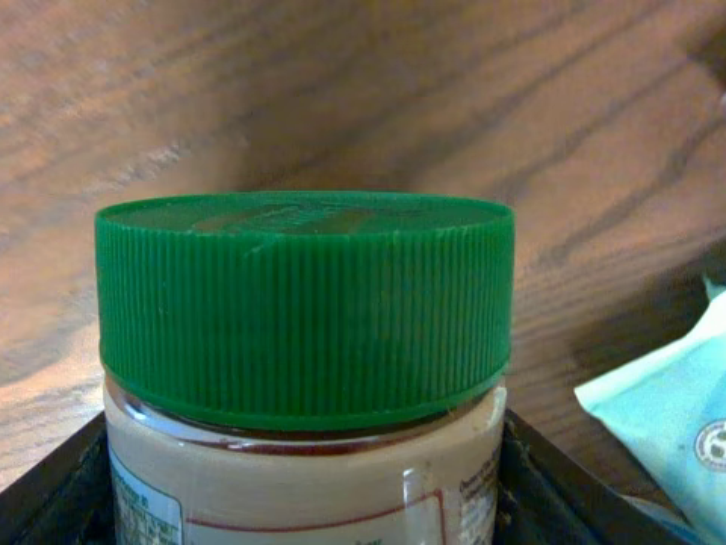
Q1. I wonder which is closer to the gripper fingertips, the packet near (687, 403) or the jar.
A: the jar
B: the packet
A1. A

